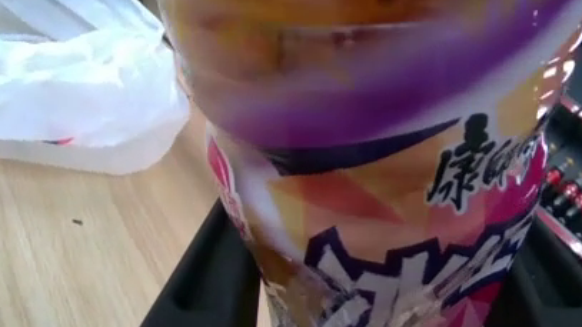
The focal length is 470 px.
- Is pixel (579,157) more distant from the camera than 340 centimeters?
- no
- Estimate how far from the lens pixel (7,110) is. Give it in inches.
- 9.4 inches
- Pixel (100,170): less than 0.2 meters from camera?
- no
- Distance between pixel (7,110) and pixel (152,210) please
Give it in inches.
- 5.1 inches
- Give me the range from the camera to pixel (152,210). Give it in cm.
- 34.9 centimeters
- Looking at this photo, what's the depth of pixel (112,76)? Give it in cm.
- 28.7 centimeters
